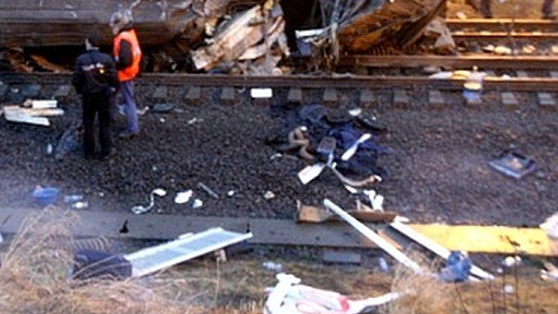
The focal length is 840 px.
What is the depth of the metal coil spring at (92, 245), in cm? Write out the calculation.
Endpoints: (65, 245), (112, 244)
True span ~ 35.0 cm
Apparent span = sqrt((112 - 65)**2 + (245 - 244)**2) = 47 px
Depth = focal length * true span / apparent span = 840 * 35.0 / 47 = 625.5 cm
